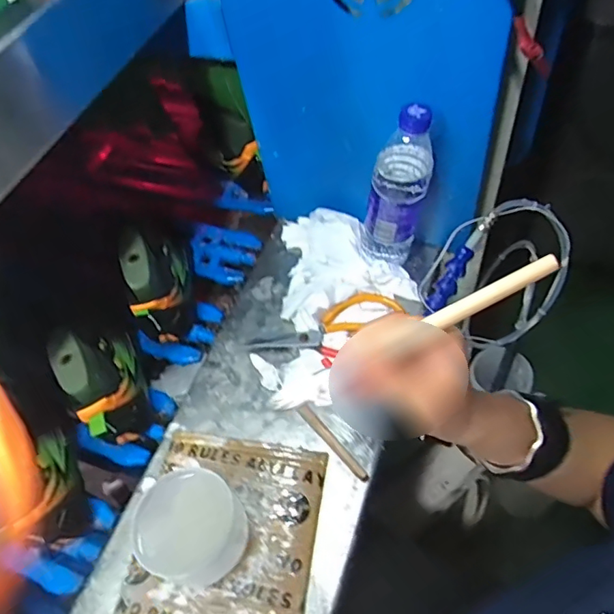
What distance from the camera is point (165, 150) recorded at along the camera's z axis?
97.1cm

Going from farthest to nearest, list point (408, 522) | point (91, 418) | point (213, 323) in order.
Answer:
point (408, 522) > point (213, 323) > point (91, 418)

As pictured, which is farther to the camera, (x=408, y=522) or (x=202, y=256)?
(x=408, y=522)

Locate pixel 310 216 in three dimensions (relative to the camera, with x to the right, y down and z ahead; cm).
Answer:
(0.4, -12.8, 73.9)

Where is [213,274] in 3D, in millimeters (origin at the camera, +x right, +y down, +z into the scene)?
(-141, -49, 790)

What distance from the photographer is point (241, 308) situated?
69.5 centimetres

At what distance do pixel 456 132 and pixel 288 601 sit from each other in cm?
51.1

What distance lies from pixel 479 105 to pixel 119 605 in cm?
60.9

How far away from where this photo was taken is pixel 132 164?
0.949 meters

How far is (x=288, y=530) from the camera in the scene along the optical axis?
51.6 centimetres

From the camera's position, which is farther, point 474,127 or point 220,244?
point 220,244

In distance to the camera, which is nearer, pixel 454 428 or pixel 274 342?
pixel 454 428

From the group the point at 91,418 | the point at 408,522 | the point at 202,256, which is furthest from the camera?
the point at 408,522

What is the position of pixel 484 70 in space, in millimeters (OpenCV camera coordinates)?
(171, -228, 502)

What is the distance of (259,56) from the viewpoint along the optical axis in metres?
0.575

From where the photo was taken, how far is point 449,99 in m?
0.552

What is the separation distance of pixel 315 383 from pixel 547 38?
0.532m

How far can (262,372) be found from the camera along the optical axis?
0.622 meters

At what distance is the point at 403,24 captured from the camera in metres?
0.503

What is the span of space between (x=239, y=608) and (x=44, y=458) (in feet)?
0.870

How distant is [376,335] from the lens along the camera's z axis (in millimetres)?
320

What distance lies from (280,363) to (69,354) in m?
0.236

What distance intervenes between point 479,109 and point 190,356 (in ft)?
1.513
